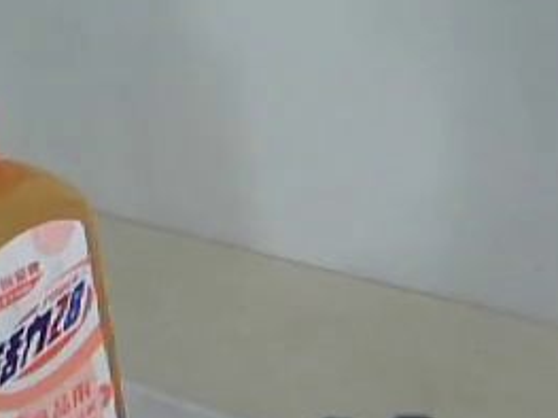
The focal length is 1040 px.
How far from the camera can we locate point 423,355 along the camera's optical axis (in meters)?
0.665

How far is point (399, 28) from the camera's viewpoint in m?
0.655

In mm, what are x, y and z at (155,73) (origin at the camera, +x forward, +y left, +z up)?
(808, 93, 103)

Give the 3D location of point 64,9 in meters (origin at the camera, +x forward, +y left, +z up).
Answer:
(0.843, 0.166, 0.156)

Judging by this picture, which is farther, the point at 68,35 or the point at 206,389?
the point at 68,35

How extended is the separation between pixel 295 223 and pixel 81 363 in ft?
1.119

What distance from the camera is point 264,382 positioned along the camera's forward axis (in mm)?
654

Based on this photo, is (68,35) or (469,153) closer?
(469,153)

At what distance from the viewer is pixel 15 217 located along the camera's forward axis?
0.411m

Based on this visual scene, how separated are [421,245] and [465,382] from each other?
118 millimetres

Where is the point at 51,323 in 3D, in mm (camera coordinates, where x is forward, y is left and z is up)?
(436, 91, -46)

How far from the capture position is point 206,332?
72.5cm

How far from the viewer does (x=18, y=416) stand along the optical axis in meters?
0.434

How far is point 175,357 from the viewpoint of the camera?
69.6 cm

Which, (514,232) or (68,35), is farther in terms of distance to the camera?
(68,35)

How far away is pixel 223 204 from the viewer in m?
0.818

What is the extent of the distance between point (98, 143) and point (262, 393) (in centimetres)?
32.1

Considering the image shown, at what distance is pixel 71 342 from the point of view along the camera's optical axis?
447 millimetres

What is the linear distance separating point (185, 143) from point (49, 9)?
15.7cm

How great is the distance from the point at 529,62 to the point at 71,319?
0.314 meters

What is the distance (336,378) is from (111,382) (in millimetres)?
206
